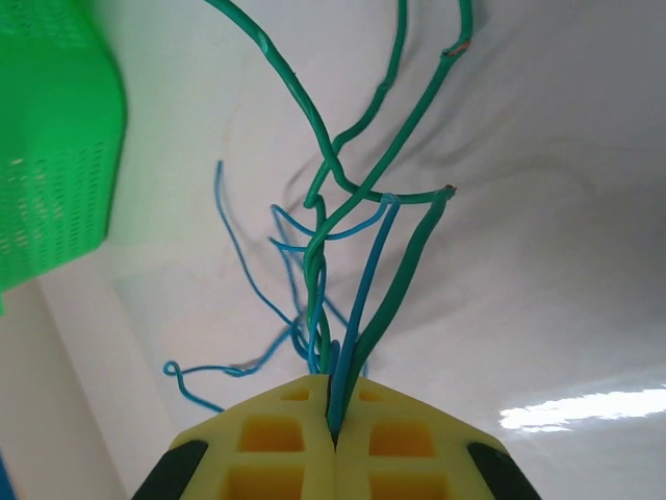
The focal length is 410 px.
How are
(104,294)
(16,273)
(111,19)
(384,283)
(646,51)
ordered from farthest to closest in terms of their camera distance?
(104,294) → (16,273) → (111,19) → (384,283) → (646,51)

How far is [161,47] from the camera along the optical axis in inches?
8.50

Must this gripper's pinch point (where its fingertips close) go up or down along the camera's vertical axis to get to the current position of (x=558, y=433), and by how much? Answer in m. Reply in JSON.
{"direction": "down", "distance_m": 0.020}

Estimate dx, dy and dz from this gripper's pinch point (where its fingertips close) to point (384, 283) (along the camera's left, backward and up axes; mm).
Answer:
(-18, -57, 21)

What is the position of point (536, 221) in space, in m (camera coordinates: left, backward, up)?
(-0.054, -0.107, 0.008)

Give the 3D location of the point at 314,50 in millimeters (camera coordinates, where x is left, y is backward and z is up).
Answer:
(6, -144, 70)

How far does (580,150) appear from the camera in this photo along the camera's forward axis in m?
0.096

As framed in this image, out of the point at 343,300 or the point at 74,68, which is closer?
the point at 343,300

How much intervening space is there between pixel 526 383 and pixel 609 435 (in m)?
0.023

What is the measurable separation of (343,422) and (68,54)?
269 millimetres

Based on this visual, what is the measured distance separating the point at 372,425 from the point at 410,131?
0.086 meters

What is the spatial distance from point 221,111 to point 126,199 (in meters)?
0.160

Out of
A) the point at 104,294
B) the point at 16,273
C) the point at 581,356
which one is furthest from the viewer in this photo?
the point at 104,294

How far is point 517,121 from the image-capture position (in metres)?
0.104

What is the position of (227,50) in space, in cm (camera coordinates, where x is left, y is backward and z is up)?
(4.5, -17.8, 8.7)

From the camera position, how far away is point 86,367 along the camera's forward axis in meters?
0.632

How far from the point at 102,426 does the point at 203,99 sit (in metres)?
0.686

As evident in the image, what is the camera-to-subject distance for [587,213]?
9.8cm

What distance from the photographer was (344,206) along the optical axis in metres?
0.138

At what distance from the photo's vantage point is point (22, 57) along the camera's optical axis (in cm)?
21.3

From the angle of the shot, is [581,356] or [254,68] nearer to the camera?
[581,356]

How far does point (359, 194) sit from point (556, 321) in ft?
0.226

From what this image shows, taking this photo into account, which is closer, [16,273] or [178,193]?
[178,193]

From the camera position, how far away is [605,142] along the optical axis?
9.2 cm

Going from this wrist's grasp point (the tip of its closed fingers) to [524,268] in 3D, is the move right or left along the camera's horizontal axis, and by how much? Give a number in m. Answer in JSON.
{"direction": "right", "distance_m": 0.052}

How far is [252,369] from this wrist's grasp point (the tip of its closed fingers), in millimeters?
159

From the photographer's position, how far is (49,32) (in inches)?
9.18
